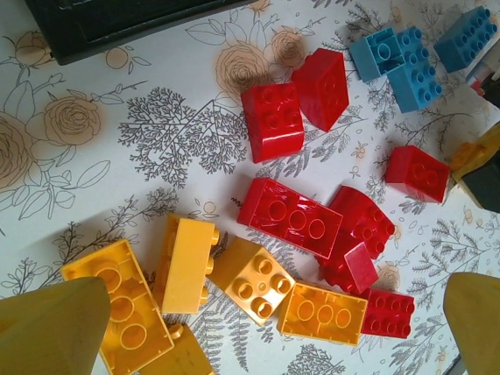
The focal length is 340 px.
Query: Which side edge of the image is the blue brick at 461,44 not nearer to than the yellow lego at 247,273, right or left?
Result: left
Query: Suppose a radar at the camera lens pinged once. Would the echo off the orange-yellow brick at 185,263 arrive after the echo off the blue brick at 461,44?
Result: no
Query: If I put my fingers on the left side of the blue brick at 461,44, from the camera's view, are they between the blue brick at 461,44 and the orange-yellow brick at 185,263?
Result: yes
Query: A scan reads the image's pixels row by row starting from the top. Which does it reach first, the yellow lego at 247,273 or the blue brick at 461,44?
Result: the blue brick
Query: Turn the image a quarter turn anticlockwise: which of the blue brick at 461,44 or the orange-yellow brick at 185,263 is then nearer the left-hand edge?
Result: the blue brick
